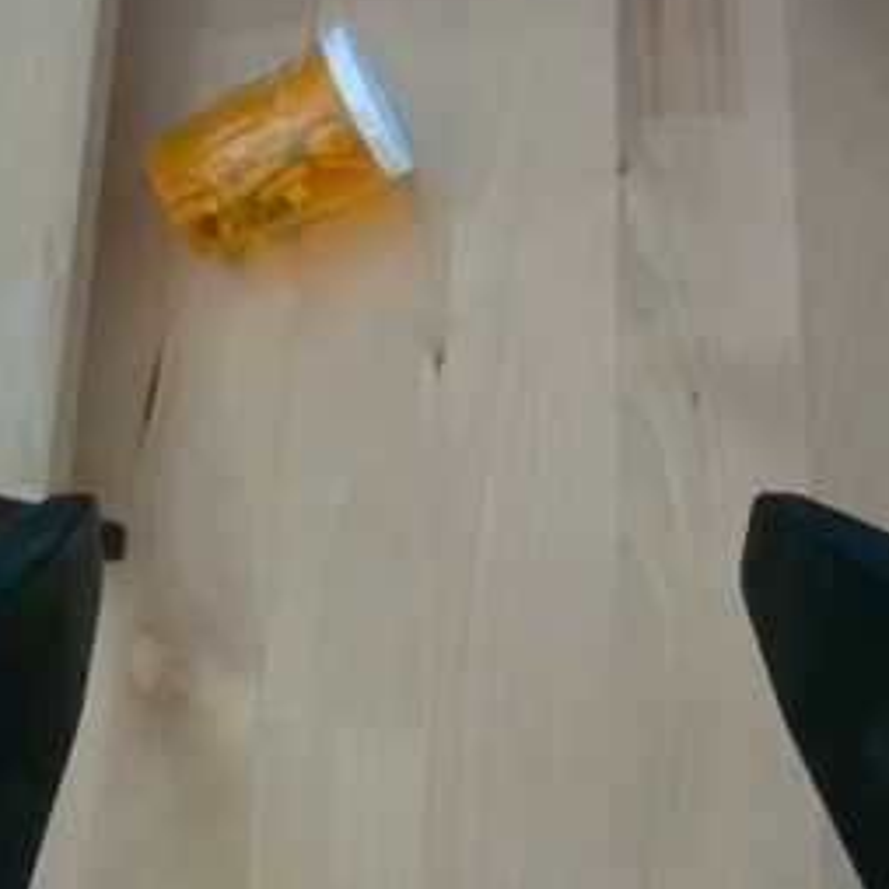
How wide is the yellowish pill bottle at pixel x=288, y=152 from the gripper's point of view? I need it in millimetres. roughly 43 mm
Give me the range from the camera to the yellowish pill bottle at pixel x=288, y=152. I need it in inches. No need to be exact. Roughly 12 in.
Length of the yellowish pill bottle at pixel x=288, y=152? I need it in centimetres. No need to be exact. Probably 7 cm.
